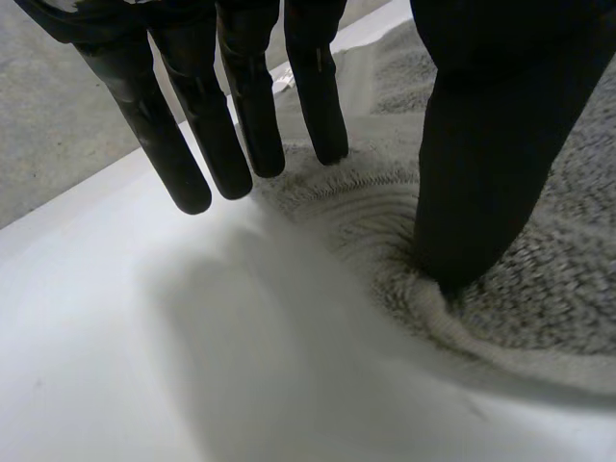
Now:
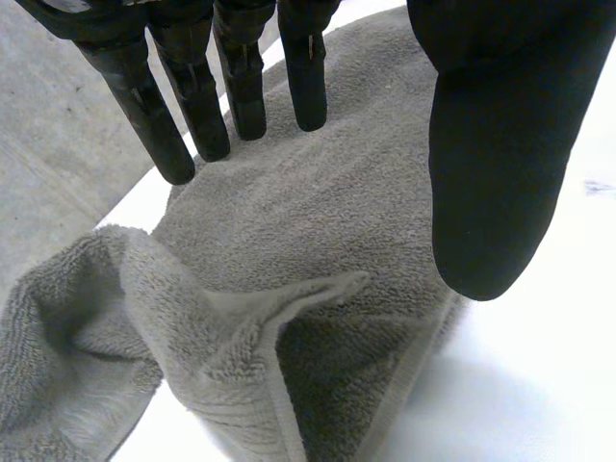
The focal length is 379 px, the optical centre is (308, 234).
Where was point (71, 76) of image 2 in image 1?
out of view
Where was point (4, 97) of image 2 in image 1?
out of view
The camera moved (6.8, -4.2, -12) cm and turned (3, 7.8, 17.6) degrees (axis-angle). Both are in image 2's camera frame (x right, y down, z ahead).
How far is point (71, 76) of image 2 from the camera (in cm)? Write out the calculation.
In image 1: out of view, so can't triangulate
Depth ≈ 60.4 cm
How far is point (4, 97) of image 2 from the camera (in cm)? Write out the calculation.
In image 1: out of view, so can't triangulate
Depth ≈ 54.0 cm
